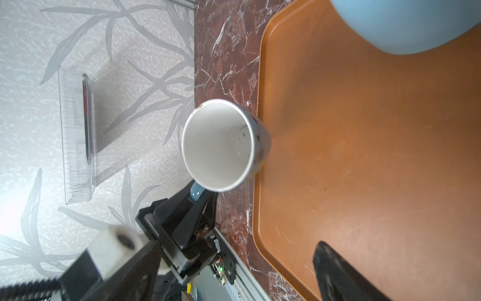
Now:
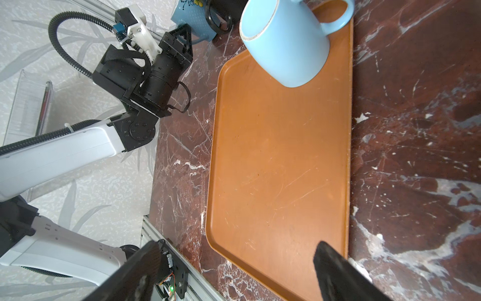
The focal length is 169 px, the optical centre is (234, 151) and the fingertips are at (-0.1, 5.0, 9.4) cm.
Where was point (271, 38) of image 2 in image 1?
out of view
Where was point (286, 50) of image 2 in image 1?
out of view
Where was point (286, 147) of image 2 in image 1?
[381, 160]
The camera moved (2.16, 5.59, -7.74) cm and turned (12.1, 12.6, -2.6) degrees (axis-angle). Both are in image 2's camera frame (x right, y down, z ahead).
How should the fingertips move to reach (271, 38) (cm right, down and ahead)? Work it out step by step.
In image 1: out of view, so can't triangulate
Depth by eye: about 18.4 cm
Right of the camera: about 4.1 cm
Down from the camera: about -11.5 cm
From the fingertips = (right, down, depth) - fingertips = (4.1, -11.5, 18.4) - (-0.1, 5.0, 9.4) = (4.2, -16.5, 9.0) cm
Would closing now pinch that exact spot? no
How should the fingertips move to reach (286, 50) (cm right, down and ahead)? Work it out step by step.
In image 1: out of view, so can't triangulate
Depth by eye: about 19.6 cm
Right of the camera: about 6.1 cm
Down from the camera: about -11.0 cm
From the fingertips = (right, down, depth) - fingertips = (6.1, -11.0, 19.6) - (-0.1, 5.0, 9.4) = (6.2, -16.0, 10.2) cm
Would closing now pinch that exact spot? no
